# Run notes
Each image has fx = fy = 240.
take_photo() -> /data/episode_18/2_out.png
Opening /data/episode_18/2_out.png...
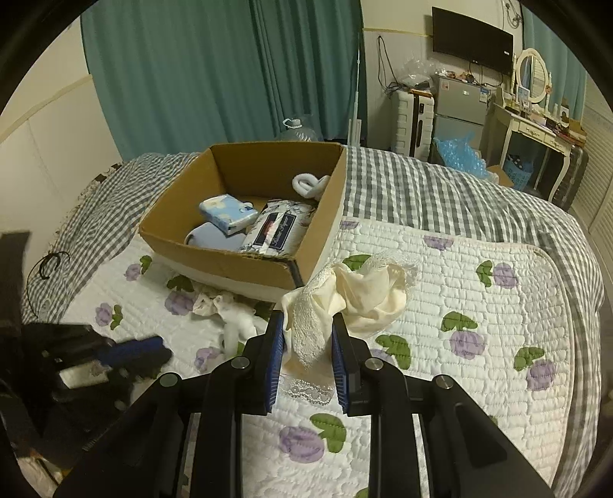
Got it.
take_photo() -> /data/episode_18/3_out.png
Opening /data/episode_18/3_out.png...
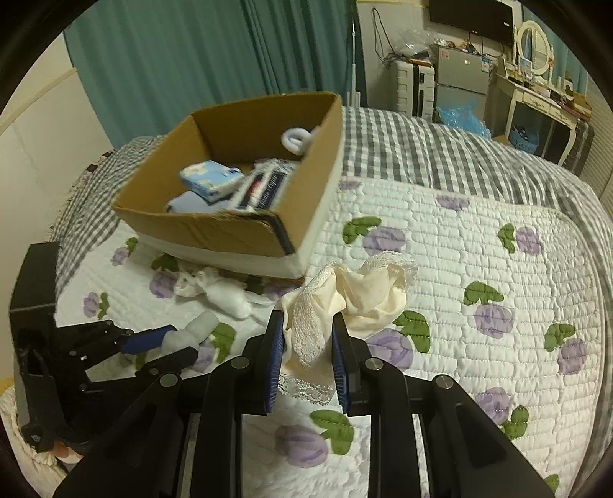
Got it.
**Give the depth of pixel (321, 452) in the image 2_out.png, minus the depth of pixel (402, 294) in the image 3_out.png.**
0.042 metres

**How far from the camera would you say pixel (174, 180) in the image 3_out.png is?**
0.280 metres

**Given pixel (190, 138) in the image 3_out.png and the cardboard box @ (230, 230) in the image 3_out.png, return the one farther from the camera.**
pixel (190, 138) in the image 3_out.png

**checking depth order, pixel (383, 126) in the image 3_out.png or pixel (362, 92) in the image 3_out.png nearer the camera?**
pixel (383, 126) in the image 3_out.png

